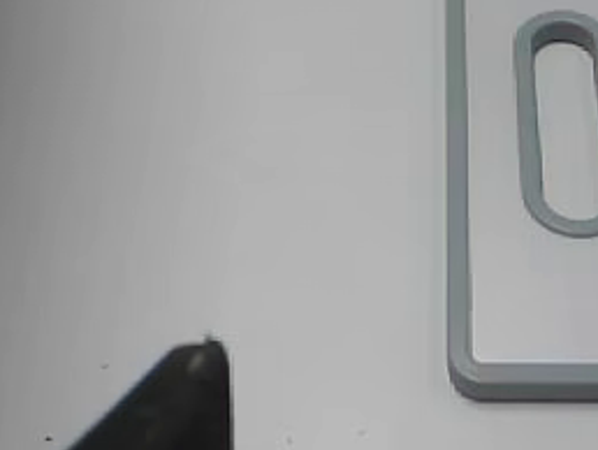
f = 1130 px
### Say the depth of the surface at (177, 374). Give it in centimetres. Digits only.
11.2

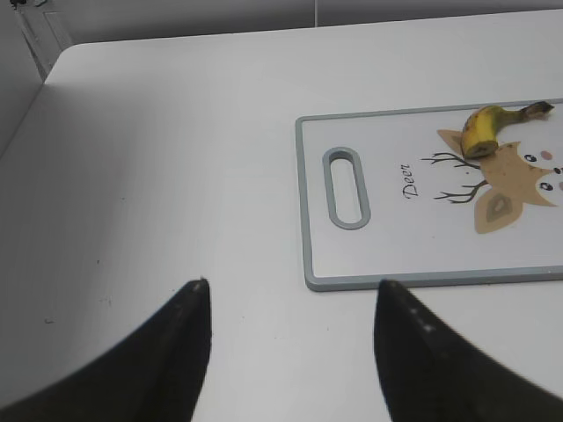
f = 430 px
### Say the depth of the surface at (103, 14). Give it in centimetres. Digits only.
67.8

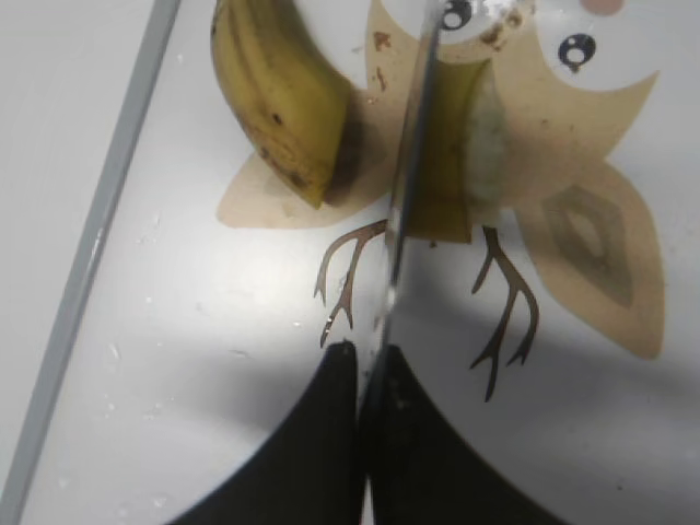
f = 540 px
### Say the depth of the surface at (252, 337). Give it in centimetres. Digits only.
16.7

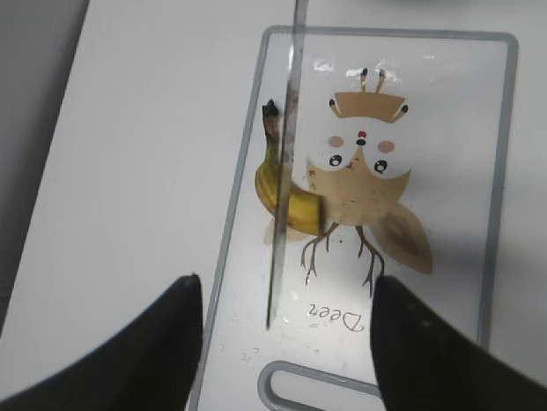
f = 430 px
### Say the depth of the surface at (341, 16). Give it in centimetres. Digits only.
39.2

